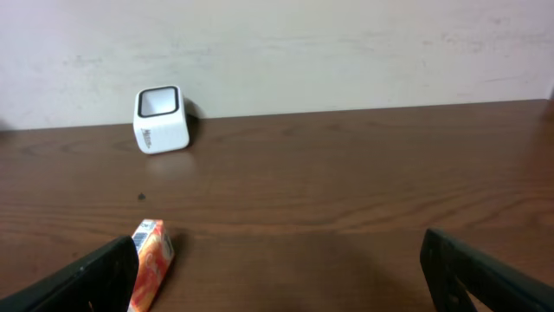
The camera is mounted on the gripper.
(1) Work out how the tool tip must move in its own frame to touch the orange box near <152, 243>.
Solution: Left: 4.4 inches; down: 4.2 inches; forward: 4.9 inches.
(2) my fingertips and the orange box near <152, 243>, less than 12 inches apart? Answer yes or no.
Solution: Yes.
